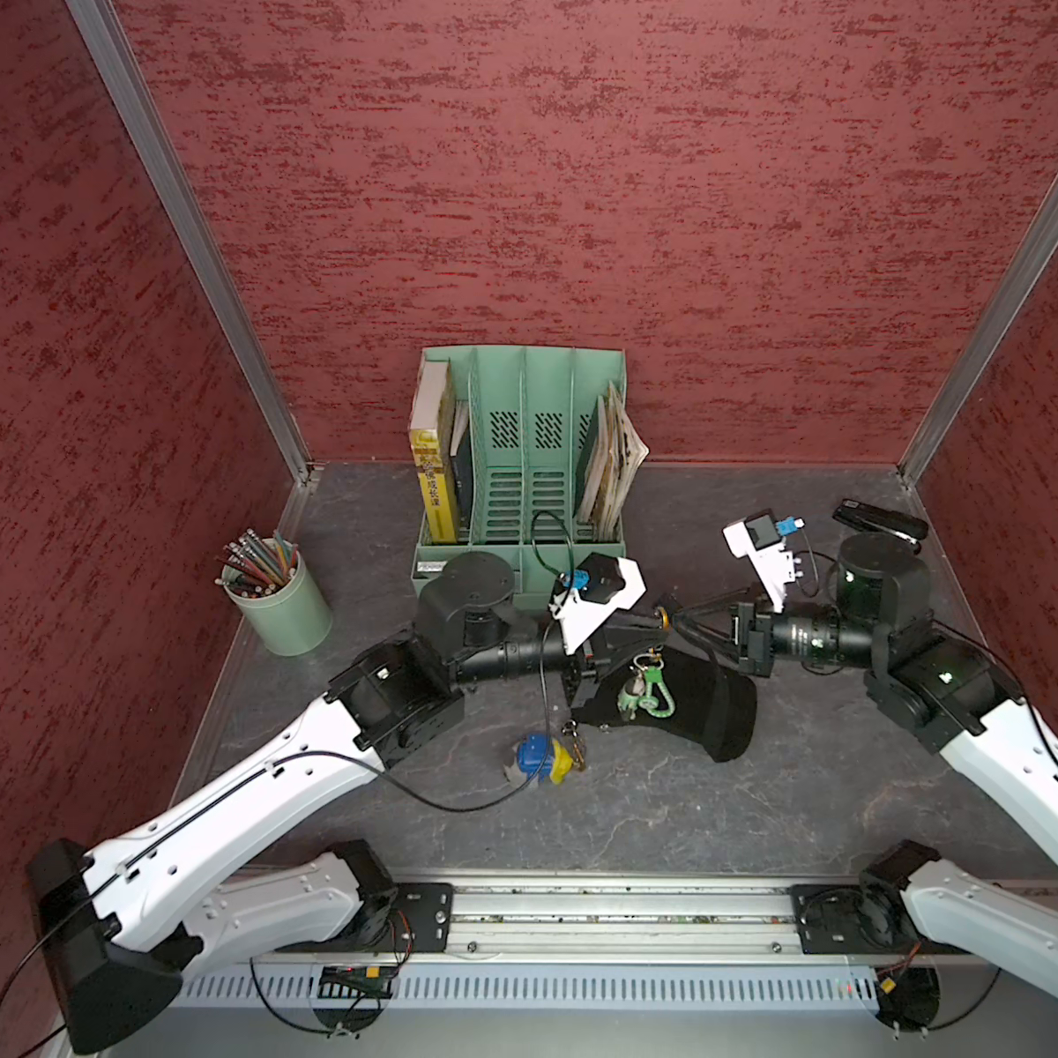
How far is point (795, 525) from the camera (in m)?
0.59
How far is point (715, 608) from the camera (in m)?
0.62
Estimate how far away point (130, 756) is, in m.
0.80
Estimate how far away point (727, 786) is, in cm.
85.9
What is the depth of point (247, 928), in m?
0.52
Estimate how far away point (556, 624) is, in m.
0.54
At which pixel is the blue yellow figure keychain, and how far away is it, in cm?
(544, 761), 82.6 cm
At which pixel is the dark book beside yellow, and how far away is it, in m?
(460, 453), 0.998 m
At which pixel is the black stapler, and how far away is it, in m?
(905, 532), 1.088 m
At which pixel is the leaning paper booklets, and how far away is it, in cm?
(620, 450), 95.3 cm
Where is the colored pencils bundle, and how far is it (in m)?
(252, 566), 0.910 m
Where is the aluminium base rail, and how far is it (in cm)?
(517, 937), 74.9 cm
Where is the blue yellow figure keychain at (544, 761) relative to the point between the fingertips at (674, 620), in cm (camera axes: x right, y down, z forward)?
-14.3, 20.9, 17.6
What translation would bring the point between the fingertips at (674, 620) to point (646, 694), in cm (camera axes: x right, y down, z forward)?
-2.7, 8.0, 1.7
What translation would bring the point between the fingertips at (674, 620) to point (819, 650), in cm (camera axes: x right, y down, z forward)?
11.9, 1.6, -7.4
